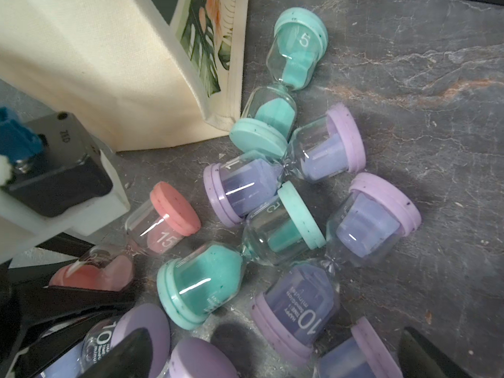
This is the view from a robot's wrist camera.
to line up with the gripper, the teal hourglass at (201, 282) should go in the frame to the right.
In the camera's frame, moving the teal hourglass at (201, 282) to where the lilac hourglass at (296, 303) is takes 0.055m to the right, 0.004m down and 0.019m back.
